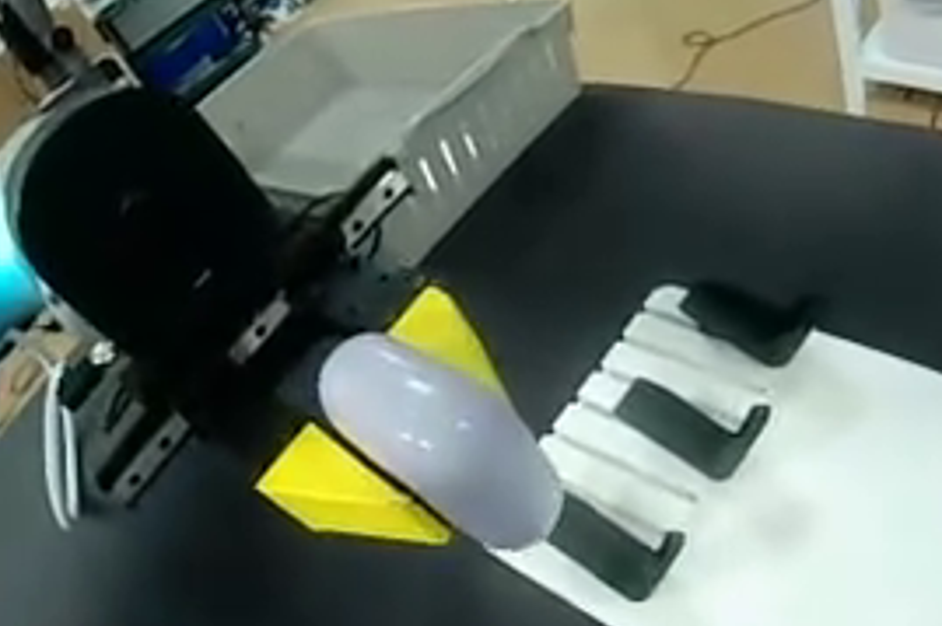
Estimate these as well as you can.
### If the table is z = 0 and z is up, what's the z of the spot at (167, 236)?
Its height is 0.187 metres.

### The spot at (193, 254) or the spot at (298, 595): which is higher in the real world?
It's the spot at (193, 254).

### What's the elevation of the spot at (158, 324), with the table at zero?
It's 0.170 metres up.

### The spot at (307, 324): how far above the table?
Its height is 0.145 metres.

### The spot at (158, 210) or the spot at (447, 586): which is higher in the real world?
It's the spot at (158, 210).

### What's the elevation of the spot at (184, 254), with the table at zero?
It's 0.179 metres up.

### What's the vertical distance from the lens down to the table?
It's 0.266 metres up.

